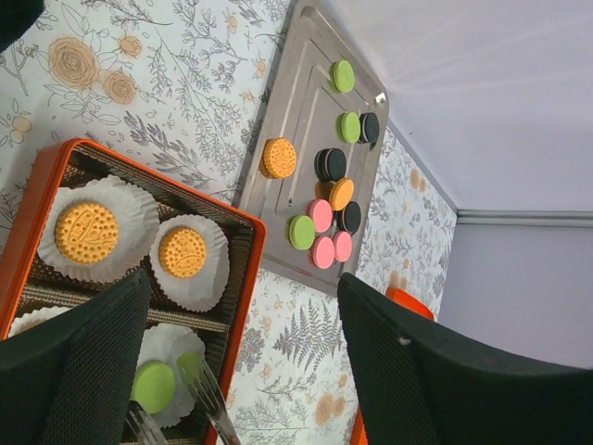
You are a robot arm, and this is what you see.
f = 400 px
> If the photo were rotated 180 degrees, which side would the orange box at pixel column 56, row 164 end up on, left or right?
right
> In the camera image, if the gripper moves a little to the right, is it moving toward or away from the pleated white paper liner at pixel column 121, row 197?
away from
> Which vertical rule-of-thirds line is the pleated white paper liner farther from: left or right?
right
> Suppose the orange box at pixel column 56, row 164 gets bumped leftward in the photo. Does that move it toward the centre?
no
